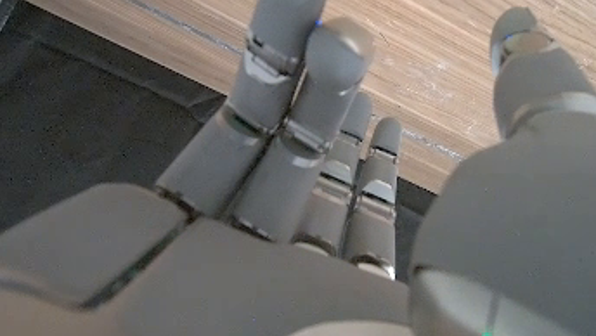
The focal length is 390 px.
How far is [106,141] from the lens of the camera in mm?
736

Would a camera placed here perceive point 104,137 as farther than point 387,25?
Yes

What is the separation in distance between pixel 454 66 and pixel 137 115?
59.9 centimetres

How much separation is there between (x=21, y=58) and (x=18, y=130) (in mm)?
121

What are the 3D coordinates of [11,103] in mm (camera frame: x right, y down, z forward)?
(-488, -106, 735)

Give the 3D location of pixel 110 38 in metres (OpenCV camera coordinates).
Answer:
(-0.326, -0.212, 0.725)

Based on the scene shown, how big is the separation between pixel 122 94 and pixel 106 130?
6.6 cm

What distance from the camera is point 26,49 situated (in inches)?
29.36

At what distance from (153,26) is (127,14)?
0.037 m

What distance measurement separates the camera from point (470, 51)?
0.291 m

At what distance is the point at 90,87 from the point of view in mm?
744

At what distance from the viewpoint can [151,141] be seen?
2.428 feet

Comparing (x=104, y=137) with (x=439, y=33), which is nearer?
(x=439, y=33)

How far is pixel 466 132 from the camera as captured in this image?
433mm

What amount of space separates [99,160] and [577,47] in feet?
2.389

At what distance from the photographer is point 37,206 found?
2.358 ft

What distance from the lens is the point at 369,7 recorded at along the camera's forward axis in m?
0.298

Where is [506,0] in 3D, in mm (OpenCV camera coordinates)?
(132, -98, 226)

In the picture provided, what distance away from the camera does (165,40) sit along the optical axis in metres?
0.601

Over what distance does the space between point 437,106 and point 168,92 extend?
0.522 m
